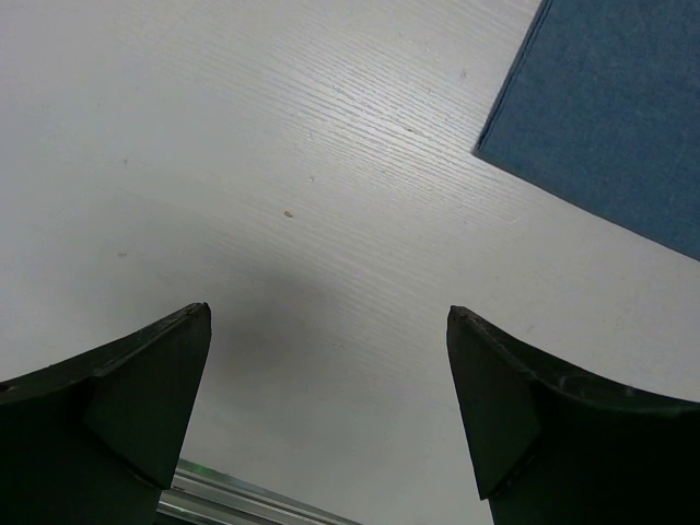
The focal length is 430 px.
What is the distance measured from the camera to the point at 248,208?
0.30 m

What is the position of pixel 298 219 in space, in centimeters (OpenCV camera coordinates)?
(-3.0, -3.3, 30.0)

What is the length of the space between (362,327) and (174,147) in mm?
182

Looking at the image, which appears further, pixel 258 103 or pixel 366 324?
pixel 366 324

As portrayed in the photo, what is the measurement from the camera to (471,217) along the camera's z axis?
0.30 meters

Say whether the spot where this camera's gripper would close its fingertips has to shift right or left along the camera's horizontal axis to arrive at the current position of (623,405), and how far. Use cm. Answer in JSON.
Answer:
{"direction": "right", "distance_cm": 4.8}

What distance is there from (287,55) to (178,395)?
23.6cm

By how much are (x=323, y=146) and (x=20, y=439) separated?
25.5 cm

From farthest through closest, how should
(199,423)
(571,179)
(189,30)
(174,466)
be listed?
1. (199,423)
2. (571,179)
3. (189,30)
4. (174,466)

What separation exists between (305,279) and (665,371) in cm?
29.0

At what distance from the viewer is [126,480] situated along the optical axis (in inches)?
3.72

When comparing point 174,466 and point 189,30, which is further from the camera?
point 189,30

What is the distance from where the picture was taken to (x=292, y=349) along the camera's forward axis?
0.32 m

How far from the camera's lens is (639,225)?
1.016ft

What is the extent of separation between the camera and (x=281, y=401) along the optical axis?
0.33 m

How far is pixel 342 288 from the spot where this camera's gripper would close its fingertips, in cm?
16.1

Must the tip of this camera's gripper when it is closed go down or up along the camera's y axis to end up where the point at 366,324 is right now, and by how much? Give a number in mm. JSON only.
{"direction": "down", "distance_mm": 26}

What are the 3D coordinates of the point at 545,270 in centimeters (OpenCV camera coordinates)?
(15.0, 0.3, 31.4)

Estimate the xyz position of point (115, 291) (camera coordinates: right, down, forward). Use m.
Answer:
(-0.162, 0.018, 0.305)

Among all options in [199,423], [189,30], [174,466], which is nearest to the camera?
[174,466]

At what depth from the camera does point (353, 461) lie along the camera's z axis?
1.104 ft

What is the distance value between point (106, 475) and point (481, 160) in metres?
0.28

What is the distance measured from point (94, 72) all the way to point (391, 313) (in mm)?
258

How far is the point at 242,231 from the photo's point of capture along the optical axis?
0.30 m

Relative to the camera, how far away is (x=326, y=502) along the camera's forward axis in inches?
13.48

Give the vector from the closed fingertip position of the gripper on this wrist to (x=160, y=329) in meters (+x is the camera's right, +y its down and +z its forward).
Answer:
(-0.043, 0.000, -0.034)
